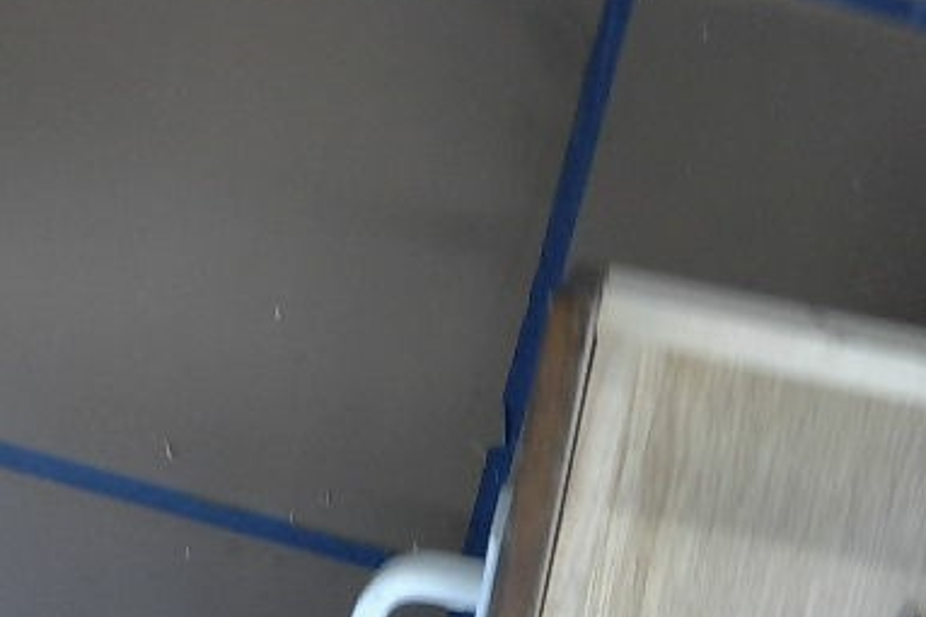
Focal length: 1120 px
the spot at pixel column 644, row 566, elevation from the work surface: 4.7 in
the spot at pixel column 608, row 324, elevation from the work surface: 6.7 in
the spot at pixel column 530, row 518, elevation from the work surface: 7.3 in
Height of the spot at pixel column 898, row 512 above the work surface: 4.8 in
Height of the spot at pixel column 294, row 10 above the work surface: 0.0 in
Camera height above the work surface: 16.2 in
